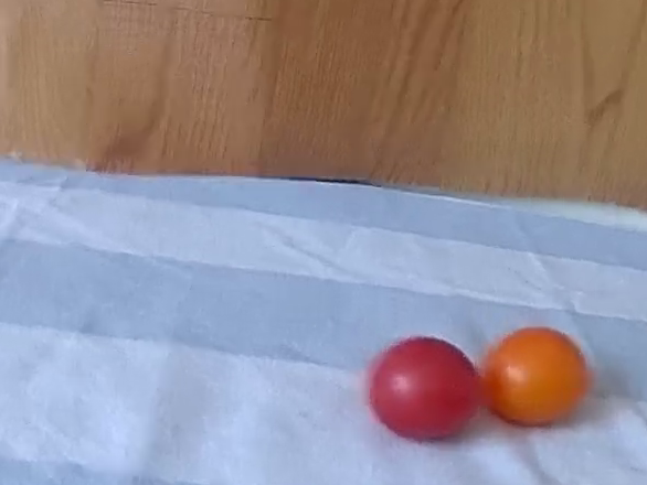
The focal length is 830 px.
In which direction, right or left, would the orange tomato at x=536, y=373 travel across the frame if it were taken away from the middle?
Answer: Right
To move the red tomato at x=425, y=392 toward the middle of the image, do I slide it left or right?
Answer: Left
